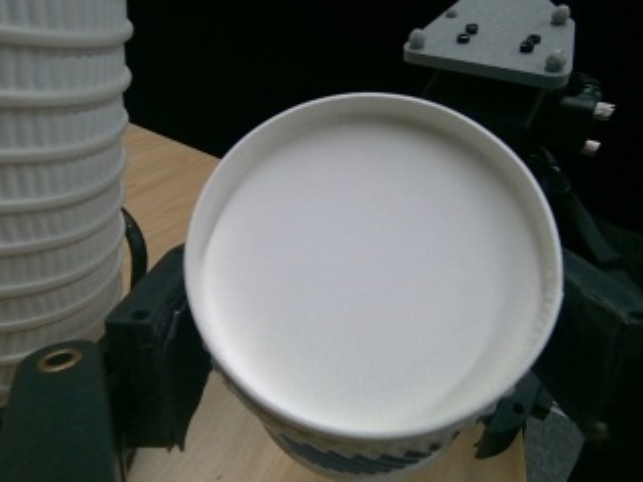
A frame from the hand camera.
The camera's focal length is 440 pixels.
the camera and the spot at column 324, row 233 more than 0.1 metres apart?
nope
